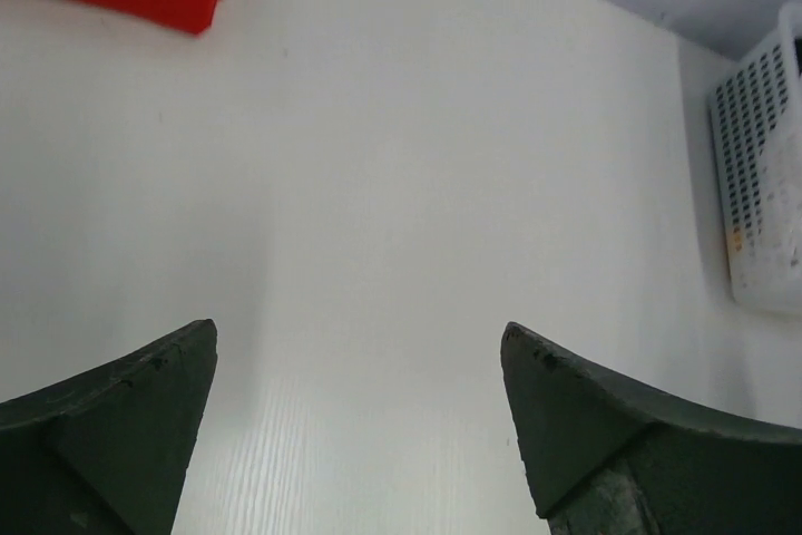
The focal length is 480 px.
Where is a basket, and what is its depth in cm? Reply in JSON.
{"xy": [766, 169], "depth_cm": 49.5}
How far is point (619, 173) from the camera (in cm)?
50.5
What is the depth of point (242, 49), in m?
0.375
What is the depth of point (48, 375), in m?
0.282
